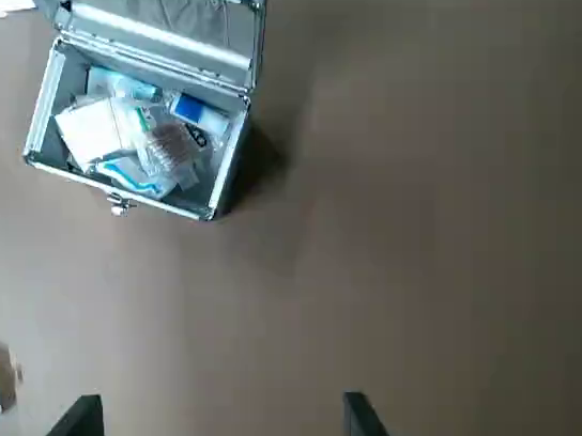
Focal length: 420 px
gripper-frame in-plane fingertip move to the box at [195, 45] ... 0.056 meters left / 0.257 meters up
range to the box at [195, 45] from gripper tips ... 0.442 meters
